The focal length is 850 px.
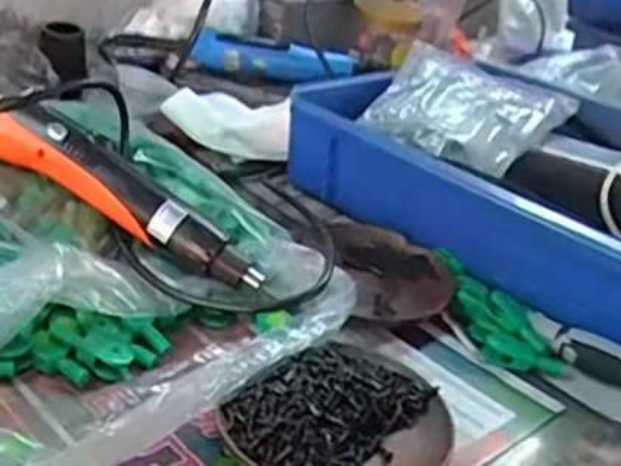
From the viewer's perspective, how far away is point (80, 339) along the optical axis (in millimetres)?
446

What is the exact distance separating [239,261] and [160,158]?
0.365ft

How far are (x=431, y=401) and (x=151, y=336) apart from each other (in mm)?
154

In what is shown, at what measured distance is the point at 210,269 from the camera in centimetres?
49.7

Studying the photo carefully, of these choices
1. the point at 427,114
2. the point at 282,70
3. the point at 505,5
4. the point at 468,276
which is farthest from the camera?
the point at 505,5

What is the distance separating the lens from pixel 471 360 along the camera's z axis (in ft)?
1.661

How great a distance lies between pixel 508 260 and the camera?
1.840 ft

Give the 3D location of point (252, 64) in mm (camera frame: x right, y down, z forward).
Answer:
(-58, -170, 856)

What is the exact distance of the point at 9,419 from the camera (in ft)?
1.317

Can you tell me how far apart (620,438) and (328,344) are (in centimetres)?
16.0

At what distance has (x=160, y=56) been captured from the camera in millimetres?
862

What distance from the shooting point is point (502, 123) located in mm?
707

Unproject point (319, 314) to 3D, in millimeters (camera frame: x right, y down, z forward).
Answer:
(5, 46, 480)

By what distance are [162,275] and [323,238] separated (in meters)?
0.117

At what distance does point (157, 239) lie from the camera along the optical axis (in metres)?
0.500

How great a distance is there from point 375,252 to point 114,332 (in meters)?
0.203

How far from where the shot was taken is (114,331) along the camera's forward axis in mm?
460

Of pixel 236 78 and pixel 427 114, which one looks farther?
pixel 236 78

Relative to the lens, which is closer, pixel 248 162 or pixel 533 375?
pixel 533 375

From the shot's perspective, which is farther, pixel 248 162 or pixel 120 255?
pixel 248 162

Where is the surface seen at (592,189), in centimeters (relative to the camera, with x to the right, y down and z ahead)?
(22.7, -3.5, 69.8)

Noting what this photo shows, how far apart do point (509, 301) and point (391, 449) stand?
0.539 feet

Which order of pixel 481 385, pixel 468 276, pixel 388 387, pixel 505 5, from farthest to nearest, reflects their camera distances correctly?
1. pixel 505 5
2. pixel 468 276
3. pixel 481 385
4. pixel 388 387
